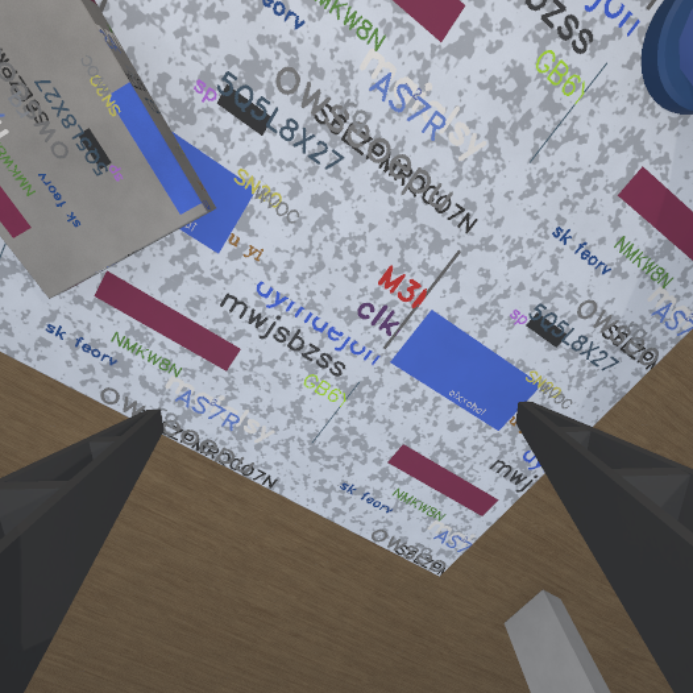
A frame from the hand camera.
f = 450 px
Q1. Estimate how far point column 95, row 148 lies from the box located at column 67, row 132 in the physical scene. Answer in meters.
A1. about 0.019 meters

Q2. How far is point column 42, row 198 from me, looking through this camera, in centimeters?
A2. about 31.0 centimeters

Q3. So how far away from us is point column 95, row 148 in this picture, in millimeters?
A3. about 299 millimeters

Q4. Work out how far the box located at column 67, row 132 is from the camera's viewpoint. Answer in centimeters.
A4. about 29.4 centimeters

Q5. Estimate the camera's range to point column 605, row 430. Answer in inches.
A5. about 49.8 inches

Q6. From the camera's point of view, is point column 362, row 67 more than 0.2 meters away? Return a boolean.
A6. true

